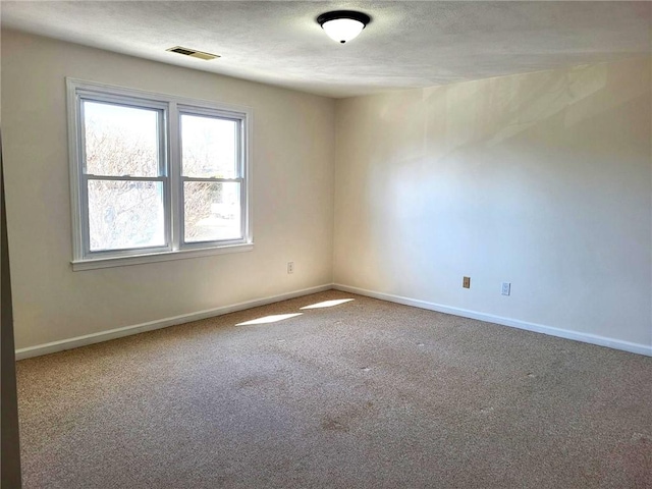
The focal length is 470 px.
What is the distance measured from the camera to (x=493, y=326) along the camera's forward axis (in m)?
4.38

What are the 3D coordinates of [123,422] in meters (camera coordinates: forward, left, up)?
(2.56, 1.11, -0.98)

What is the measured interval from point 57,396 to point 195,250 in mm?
1793

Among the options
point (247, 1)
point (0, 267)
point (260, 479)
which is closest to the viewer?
point (0, 267)

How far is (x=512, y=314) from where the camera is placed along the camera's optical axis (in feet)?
14.4

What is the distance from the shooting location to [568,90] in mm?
3896

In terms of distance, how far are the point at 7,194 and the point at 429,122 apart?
3.75 m

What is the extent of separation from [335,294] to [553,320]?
2376 mm

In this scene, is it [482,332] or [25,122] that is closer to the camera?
[25,122]

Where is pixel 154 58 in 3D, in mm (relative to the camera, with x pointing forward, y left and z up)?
(3807, 1403, 1520)

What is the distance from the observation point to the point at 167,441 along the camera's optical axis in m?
2.38

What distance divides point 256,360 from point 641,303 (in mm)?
3059

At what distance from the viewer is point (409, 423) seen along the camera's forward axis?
102 inches

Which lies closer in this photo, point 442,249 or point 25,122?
point 25,122

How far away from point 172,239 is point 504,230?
10.1ft

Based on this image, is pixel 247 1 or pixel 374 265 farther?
pixel 374 265

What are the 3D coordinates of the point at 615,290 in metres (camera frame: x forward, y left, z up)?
(3.80, -2.37, -0.38)

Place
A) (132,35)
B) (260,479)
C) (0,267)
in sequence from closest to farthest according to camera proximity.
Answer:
1. (0,267)
2. (260,479)
3. (132,35)

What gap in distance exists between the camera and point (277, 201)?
506 cm

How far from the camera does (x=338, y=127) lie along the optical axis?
18.4 feet

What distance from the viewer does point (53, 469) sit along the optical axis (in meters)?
2.14

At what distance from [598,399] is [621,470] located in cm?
79

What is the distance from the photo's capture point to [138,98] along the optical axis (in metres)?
3.85
